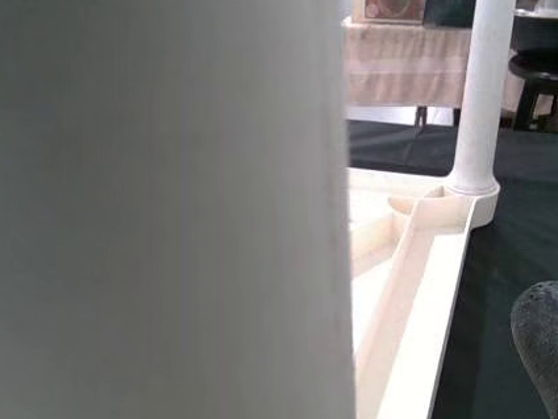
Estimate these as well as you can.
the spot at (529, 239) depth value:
48.2 cm
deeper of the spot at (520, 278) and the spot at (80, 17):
the spot at (520, 278)
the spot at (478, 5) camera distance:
47.1 cm
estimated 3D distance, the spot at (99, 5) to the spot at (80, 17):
0.3 cm
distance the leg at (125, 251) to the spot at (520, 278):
43.1 cm
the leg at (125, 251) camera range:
5.5 cm
